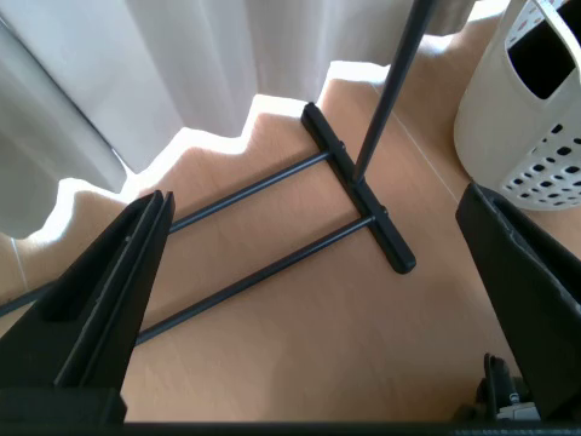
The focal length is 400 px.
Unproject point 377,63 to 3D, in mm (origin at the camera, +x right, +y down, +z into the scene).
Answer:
(196, -351, 907)

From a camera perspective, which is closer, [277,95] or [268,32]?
[268,32]

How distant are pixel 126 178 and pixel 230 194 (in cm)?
20.3

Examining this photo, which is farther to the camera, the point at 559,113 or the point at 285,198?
the point at 285,198

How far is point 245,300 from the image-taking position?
0.739 m

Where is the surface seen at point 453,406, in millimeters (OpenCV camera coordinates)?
(277, 321, 678)

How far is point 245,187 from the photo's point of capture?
82.4 centimetres

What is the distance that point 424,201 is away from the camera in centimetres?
81.1

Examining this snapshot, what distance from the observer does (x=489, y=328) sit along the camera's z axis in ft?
2.371

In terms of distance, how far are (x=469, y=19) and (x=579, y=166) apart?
1.833 ft

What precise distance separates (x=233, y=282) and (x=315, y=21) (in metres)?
0.482

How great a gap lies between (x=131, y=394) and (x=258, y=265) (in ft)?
1.024

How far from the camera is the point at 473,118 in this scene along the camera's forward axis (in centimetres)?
73.1

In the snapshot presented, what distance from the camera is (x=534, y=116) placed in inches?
22.58

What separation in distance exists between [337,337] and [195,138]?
0.499 m

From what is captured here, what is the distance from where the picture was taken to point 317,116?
0.849 m

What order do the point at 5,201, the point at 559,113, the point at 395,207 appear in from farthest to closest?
the point at 395,207 > the point at 5,201 > the point at 559,113

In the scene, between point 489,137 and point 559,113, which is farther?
point 489,137

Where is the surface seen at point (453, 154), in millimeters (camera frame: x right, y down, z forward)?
(346, -135, 852)

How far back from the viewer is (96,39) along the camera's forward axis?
519mm

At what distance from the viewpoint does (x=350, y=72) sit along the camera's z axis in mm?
920

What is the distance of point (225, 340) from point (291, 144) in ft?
1.379

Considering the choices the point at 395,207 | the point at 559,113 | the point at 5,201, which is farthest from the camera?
the point at 395,207
